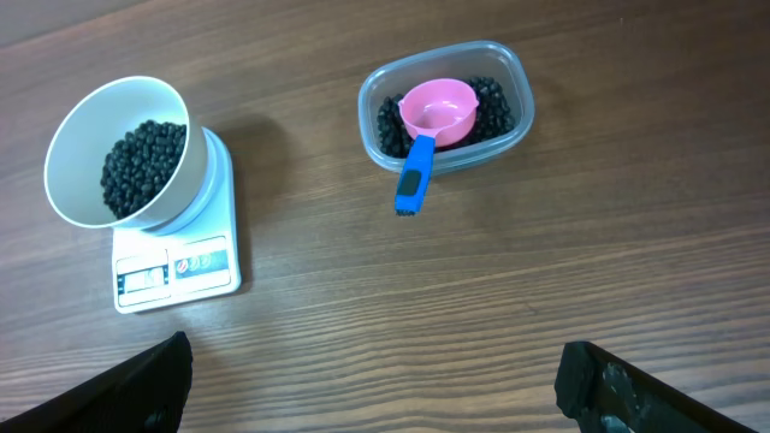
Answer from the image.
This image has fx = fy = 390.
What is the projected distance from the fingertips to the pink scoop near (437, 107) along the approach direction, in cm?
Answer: Approx. 35.2cm
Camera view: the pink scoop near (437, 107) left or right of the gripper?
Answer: Right
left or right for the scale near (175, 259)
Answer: Left
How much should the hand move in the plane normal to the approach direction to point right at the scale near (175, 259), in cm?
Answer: 23.3cm left, 15.4cm down
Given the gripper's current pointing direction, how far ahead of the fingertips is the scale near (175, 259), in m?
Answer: Approx. 0.302m
